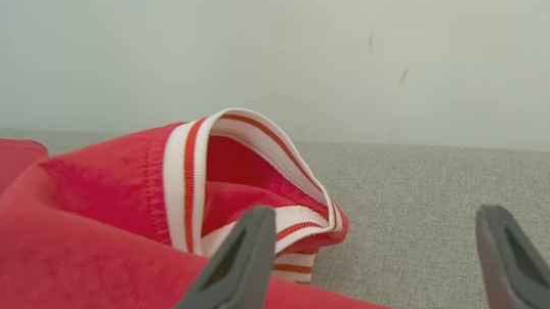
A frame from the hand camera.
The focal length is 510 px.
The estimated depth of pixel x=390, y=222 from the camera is 0.277 m.
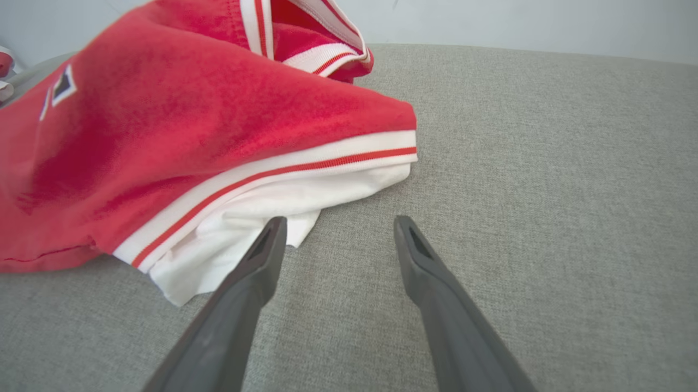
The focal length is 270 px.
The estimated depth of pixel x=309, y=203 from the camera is 0.142 m.
